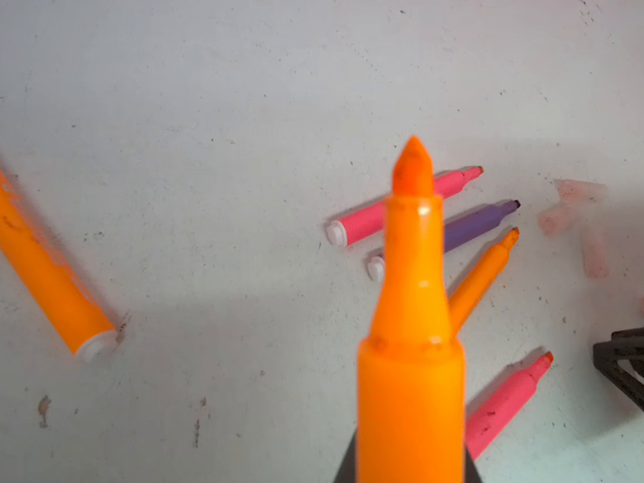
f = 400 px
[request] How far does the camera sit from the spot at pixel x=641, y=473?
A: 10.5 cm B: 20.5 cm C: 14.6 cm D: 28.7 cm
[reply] B: 20.5 cm
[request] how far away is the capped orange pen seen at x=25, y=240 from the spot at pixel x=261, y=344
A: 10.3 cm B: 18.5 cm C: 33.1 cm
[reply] A: 10.3 cm
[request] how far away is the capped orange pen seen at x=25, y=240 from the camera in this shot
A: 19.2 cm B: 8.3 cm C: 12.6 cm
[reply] A: 19.2 cm
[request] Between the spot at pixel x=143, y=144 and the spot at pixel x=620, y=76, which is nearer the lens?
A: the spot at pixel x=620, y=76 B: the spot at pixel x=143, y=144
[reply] B: the spot at pixel x=143, y=144
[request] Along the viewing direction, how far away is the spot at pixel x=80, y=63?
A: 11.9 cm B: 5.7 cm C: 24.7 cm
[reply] C: 24.7 cm
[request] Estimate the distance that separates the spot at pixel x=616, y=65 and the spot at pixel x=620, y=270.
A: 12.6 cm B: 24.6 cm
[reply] B: 24.6 cm
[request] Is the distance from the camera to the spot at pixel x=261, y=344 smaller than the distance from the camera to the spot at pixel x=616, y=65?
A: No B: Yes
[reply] B: Yes
